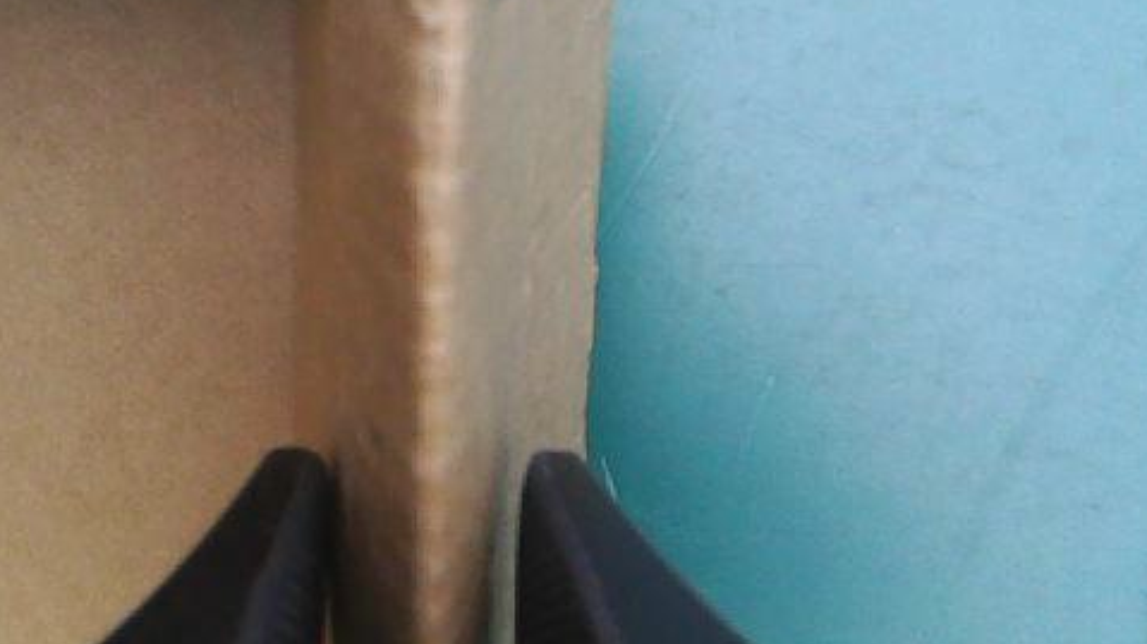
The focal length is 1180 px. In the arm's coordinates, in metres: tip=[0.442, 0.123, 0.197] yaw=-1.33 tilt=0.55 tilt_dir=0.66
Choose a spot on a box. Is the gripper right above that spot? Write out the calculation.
Box: pixel (106, 154)
Going straight down, the gripper lands at: (551, 469)
Error right in the image ≈ -0.067 m
Error up in the image ≈ 0.053 m
Image right, in the arm's axes = (cos(yaw), sin(yaw)) = (cos(-1.33), sin(-1.33)) = (0.238, -0.971)
Image up, in the arm's axes = (-sin(yaw), cos(yaw)) = (0.971, 0.238)
Move = error right × image right + error up × image up = -0.067 × (0.238, -0.971) + 0.053 × (0.971, 0.238) = (0.036, 0.078) m
New position = tip + move = (0.442, 0.123) + (0.036, 0.078) = (0.478, 0.201) m
Distance to move = √(0.036² + 0.078²) = 0.086 m
Lined up (within 0.02 m)? 0.086 ≥ 0.02, so no
